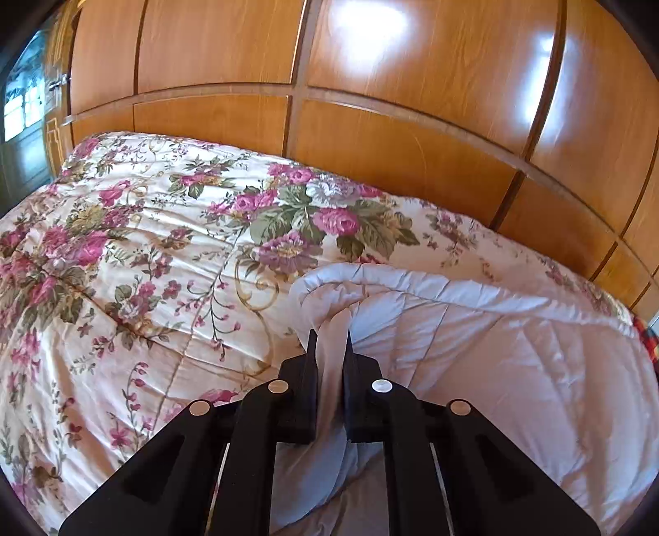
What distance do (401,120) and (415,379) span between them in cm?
35.1

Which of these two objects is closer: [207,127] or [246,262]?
[246,262]

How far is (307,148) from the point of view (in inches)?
15.07

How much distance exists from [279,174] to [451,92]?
287mm

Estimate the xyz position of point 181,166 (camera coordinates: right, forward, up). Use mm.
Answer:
(-227, 318, 167)

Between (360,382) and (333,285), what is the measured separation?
0.244 ft

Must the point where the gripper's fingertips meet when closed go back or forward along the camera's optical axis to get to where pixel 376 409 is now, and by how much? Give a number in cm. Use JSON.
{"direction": "back", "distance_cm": 5.9}

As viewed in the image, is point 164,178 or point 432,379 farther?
point 164,178

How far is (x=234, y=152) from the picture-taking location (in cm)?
35.8

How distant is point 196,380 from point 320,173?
1.015ft

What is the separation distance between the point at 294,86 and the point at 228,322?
0.36 m

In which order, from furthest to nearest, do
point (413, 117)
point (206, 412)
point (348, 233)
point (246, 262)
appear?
point (413, 117) > point (348, 233) > point (246, 262) > point (206, 412)

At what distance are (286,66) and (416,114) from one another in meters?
0.21

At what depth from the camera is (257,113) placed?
1.144ft

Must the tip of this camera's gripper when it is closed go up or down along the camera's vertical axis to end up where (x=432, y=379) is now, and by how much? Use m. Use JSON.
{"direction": "down", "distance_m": 0.031}

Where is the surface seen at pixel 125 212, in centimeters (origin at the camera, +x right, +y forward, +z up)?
(-26.1, 24.2, 8.1)

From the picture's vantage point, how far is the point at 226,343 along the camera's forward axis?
0.536 ft

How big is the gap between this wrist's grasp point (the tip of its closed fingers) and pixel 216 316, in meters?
0.10

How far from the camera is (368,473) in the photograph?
0.350ft

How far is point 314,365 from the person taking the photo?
0.293 feet

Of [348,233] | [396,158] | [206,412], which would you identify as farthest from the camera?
[396,158]

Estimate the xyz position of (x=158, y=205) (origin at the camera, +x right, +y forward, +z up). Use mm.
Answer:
(-215, 260, 88)

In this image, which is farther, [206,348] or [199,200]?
[199,200]

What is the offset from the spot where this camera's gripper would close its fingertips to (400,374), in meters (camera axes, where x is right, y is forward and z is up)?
(0.043, 0.011, -0.025)

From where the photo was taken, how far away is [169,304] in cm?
17.5

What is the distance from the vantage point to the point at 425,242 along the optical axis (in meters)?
0.28

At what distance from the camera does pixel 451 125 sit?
30.6 cm
